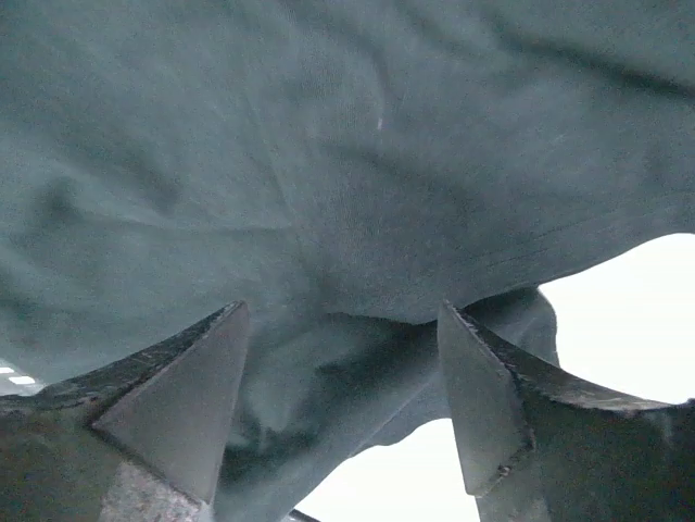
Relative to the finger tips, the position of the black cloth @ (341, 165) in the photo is higher.
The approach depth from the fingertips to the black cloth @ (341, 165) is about 5.7 cm.
